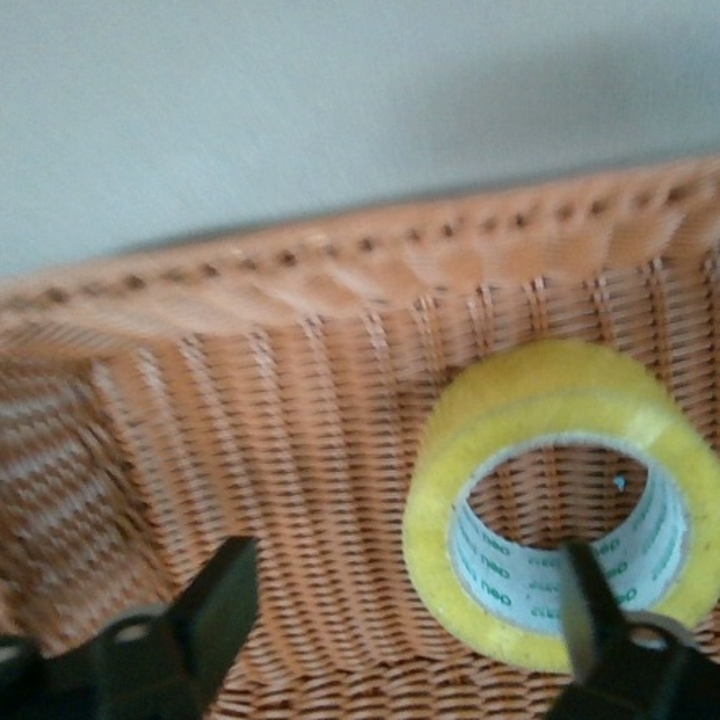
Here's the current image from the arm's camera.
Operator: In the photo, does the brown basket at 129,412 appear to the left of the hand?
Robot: yes
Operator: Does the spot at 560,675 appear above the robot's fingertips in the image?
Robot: No.
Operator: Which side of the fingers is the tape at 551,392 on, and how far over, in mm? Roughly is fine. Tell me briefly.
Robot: For the tape at 551,392: 43 mm right.
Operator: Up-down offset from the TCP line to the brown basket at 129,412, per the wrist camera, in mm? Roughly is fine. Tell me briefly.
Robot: The brown basket at 129,412 is 26 mm up.
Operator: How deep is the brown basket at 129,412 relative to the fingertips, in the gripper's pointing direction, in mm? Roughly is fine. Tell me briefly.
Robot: About 102 mm, forward only.
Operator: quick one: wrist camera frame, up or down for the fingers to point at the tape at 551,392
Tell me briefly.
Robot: The answer is up.
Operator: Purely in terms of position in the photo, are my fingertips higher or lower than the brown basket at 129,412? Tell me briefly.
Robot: In the photo, the fingertips appear lower than the brown basket at 129,412.
